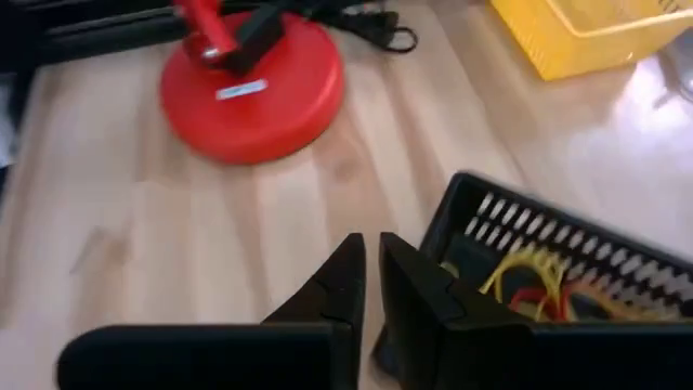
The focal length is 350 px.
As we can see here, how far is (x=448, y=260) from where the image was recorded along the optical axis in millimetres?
220

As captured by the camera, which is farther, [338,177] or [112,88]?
[112,88]

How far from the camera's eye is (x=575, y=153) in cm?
25.1

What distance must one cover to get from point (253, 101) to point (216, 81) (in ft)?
0.113

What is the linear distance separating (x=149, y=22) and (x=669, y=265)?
1.346 feet

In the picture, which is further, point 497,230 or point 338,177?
point 338,177

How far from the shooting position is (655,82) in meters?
0.277

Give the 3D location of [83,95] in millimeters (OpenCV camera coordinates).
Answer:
(-224, -83, 301)

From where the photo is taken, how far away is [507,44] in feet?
0.997

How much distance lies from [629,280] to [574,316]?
0.035 m

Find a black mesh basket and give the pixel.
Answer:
(563, 260)

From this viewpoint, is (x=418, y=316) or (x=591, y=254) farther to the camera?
(x=591, y=254)

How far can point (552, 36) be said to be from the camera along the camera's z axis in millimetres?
258

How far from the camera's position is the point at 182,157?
267 millimetres

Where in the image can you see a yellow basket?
[590,31]

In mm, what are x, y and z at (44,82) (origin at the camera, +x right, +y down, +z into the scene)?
(-267, -98, 311)

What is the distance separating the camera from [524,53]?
0.979 feet

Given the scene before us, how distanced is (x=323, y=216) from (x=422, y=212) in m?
0.067

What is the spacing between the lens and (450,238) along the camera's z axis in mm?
225
